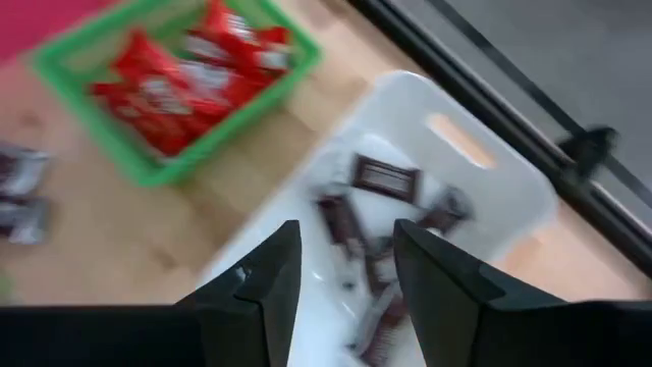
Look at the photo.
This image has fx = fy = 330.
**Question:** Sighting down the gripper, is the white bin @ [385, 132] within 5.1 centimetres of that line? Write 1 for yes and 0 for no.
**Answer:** 1

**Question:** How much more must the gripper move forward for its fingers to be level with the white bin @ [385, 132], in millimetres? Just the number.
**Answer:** 180

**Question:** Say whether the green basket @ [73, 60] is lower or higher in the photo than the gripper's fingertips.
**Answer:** higher

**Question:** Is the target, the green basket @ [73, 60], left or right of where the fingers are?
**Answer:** left

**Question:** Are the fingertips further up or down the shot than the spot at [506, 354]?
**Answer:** up

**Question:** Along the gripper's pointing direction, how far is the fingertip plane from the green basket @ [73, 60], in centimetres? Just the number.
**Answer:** 13.3

